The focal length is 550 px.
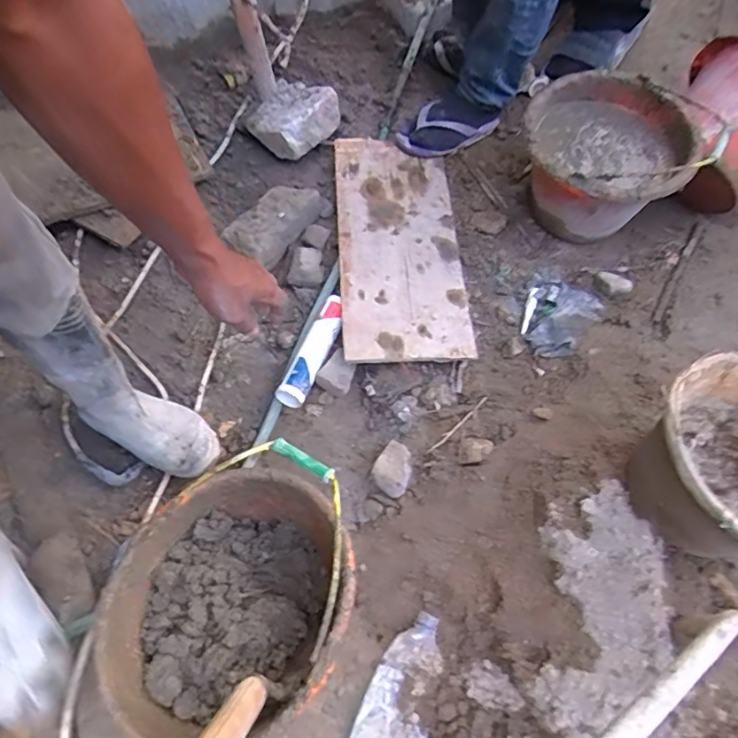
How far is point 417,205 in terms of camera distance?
111.6cm

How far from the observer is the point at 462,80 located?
1176mm

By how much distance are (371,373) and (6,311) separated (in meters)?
0.555

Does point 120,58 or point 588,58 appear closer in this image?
point 120,58

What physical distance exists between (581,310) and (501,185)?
0.344 metres

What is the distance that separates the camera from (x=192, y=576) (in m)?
0.671

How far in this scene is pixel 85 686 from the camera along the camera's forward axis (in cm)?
74.9

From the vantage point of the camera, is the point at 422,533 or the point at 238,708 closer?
the point at 238,708

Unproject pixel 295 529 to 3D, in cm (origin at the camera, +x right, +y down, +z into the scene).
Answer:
(-10.2, 22.3, 76.4)

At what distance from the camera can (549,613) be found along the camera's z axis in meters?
0.704

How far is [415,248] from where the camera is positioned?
3.492ft

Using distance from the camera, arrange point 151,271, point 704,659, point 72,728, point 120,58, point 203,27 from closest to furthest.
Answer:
point 120,58 → point 704,659 → point 72,728 → point 151,271 → point 203,27

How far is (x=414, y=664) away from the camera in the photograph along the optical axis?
2.452ft

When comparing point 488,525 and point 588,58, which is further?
point 588,58

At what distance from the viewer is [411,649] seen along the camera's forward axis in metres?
0.750

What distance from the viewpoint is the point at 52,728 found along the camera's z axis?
73.1cm

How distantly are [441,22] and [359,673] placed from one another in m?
1.349

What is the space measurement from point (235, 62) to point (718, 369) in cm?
120.0

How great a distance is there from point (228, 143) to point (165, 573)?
0.946 meters

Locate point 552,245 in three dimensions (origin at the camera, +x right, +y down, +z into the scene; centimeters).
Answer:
(35.5, -23.7, 107.2)

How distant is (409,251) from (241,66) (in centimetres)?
65.5

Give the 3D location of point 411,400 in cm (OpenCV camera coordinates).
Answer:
(7.3, 5.5, 94.9)

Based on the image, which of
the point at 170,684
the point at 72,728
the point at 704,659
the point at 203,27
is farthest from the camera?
the point at 203,27
